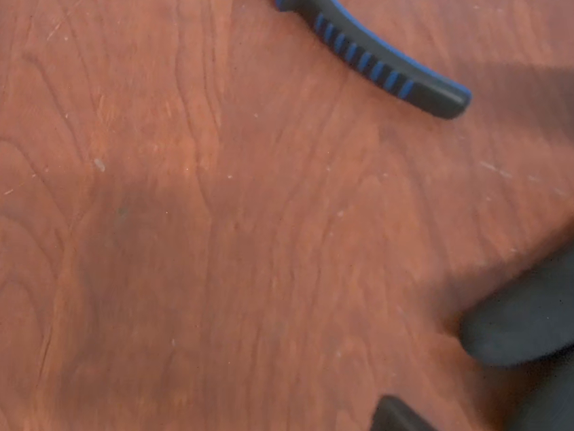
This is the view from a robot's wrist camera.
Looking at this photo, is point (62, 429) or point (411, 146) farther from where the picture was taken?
point (411, 146)
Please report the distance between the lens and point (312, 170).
about 8.9in
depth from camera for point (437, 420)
about 7.8in
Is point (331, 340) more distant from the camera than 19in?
no
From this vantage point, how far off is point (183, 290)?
about 7.7in
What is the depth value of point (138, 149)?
about 8.5in
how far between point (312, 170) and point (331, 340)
about 2.7in
